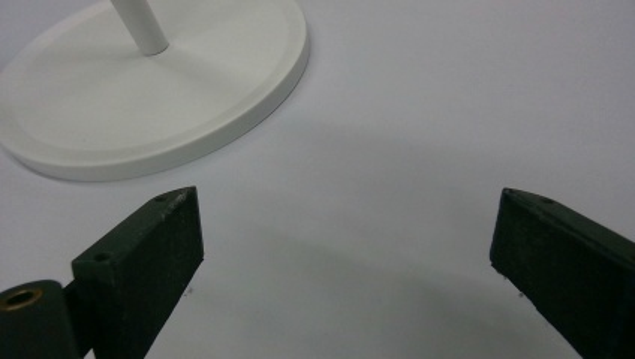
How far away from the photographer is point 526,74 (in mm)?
177

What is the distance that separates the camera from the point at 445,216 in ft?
0.430

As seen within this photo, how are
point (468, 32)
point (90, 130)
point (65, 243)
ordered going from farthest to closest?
point (468, 32) → point (90, 130) → point (65, 243)

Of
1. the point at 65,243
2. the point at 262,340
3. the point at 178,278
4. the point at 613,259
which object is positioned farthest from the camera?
the point at 65,243

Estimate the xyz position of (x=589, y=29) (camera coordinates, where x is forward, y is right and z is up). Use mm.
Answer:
(196, 165, 91)

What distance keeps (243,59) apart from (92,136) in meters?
0.093

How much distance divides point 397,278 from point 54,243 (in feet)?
0.477

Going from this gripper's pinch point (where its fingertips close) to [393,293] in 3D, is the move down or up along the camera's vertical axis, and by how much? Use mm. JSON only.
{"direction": "down", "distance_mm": 34}

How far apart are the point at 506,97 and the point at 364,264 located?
0.118m

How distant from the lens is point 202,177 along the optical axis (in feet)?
0.507

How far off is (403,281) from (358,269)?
17mm

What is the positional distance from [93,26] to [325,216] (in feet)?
0.786

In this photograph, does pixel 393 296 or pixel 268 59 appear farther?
pixel 268 59

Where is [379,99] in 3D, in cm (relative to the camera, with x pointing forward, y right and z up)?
(17.5, 3.4, 4.3)

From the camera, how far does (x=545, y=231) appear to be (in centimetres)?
7.2

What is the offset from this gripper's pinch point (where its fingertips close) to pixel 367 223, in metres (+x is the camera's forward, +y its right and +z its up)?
(0.020, 0.012, -0.012)

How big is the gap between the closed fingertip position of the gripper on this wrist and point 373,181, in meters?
0.036

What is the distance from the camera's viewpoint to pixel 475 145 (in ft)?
0.495

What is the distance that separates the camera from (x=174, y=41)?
0.218 meters

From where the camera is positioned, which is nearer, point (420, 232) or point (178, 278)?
point (178, 278)

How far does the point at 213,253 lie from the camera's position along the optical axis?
0.131 metres

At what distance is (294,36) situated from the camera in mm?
202

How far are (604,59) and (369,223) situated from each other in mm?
168

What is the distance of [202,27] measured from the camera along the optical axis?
0.733 ft

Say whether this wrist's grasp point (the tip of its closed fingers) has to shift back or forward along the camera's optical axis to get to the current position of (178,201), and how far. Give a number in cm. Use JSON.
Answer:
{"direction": "back", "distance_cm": 3.2}

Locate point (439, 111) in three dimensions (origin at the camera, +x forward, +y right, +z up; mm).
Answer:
(166, 63, 35)

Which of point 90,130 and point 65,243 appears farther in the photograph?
point 90,130
